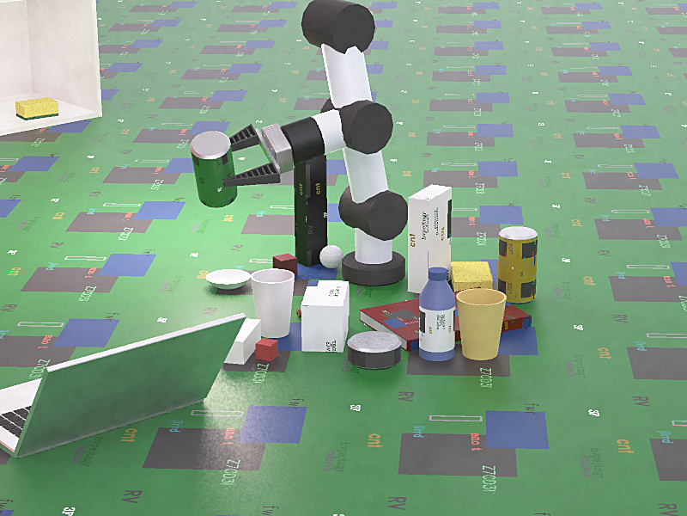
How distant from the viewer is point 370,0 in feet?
18.895

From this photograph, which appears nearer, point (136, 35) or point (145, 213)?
point (145, 213)

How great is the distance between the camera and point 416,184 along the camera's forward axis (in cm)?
355.4

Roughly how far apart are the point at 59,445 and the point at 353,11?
2.969 feet

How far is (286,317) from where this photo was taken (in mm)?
2694

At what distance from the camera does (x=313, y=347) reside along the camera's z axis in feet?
8.654

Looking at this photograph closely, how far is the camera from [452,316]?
8.488ft

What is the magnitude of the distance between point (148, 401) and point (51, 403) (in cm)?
18.9

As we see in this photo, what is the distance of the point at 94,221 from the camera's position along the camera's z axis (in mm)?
3316

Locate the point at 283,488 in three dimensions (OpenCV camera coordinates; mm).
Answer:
(-79, 303, 2182)

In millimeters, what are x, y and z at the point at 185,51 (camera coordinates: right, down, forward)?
(-471, -617, 4940)

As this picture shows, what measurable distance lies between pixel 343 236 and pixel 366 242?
284 mm

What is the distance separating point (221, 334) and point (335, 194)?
3.929 ft

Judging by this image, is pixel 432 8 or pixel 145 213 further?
pixel 432 8

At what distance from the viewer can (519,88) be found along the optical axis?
443.3cm

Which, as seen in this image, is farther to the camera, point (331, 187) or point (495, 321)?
point (331, 187)

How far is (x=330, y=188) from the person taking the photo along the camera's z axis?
3.527 m

